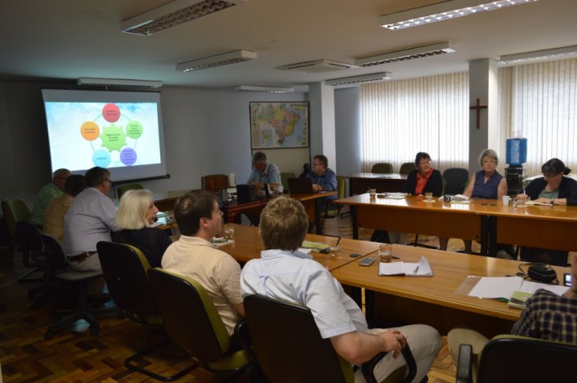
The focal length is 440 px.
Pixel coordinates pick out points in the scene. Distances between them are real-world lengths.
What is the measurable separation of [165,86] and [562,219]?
22.8ft

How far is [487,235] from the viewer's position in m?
4.23

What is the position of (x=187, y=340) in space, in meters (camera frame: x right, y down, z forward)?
(-0.51, 0.74, 2.18)

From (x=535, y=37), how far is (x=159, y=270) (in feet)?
17.2

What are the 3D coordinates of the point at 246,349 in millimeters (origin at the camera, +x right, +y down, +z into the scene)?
(-195, 734, 2029)

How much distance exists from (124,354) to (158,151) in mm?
5574

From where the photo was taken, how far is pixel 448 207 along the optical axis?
4402mm

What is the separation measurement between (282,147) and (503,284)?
7.46 metres

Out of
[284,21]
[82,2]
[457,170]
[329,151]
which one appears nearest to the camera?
[82,2]

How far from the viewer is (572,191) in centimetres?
410

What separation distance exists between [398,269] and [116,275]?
172cm

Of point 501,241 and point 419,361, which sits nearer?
point 419,361

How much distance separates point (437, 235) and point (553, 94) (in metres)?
4.42

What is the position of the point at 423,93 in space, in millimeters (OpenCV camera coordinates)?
(2703, -1965, 8758)

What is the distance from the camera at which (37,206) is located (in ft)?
16.9

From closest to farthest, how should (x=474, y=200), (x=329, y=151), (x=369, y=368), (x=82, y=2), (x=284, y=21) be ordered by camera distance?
1. (x=369, y=368)
2. (x=82, y=2)
3. (x=284, y=21)
4. (x=474, y=200)
5. (x=329, y=151)

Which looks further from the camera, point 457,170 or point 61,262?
point 457,170

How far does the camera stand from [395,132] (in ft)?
30.5

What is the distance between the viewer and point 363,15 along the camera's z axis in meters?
3.94

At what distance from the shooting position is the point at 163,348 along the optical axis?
3.24m

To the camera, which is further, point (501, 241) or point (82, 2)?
point (501, 241)

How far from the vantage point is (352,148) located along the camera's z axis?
9914 mm

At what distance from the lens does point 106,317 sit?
12.8 ft
